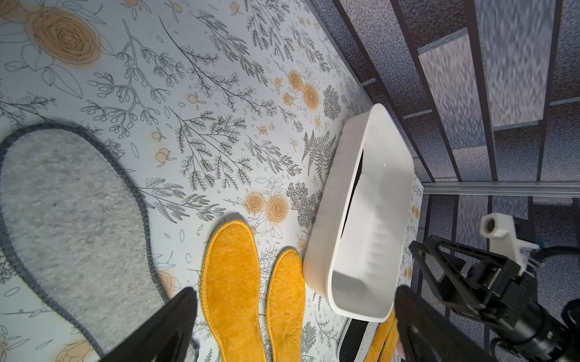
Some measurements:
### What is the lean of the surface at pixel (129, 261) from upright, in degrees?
89

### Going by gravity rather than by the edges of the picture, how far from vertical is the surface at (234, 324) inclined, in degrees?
86

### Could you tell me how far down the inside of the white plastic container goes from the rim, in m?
0.070

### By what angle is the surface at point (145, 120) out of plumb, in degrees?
90

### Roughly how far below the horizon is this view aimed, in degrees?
48

